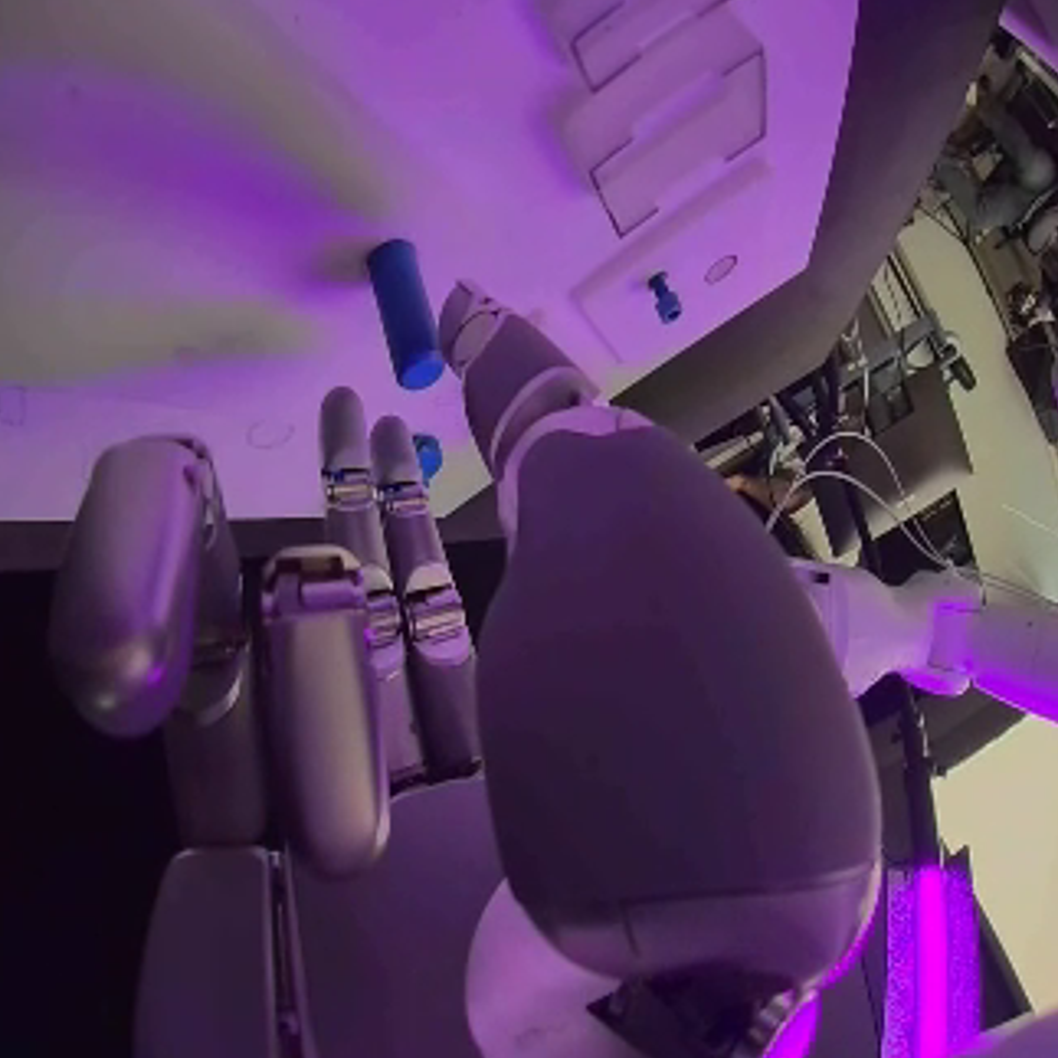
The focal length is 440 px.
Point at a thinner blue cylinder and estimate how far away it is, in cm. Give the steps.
Position in the image: (391, 270)
Edge pixels: (388, 244), (424, 387)
Apparent size = sqrt((424 - 388)**2 + (387 - 244)**2) = 147 px
Actual size ~ 4.2 cm
Distance = focal length * actual size / apparent size = 440 * 4.2 / 147 = 12.6 cm
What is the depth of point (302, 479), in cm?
25.1
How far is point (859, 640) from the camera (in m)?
0.321
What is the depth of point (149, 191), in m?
0.079
